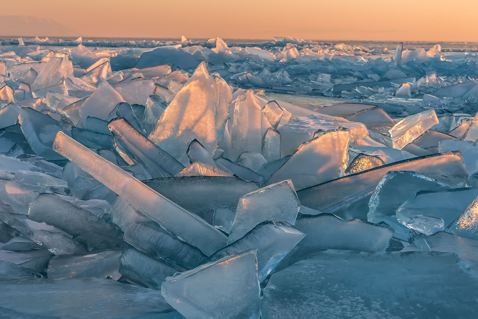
**What's the distance from my viewpoint to the broken ice shard at (143, 196) (metres)?**
Its depth is about 3.62 metres.

**For the spot at pixel (409, 188) and the spot at pixel (240, 269), which is farther from the camera?**
The spot at pixel (409, 188) is deeper.

**how far away is the broken ice shard at (143, 196) from the spot at pixel (84, 232)
(in metres)**
Estimated: 0.59 metres.

**Estimate the camera's range to the spot at pixel (207, 204). (in metres)**
I'd say 4.08 metres.

**Please report the distance between the lens and the spot at pixel (84, 232). (in metres)**
3.95 metres or so.

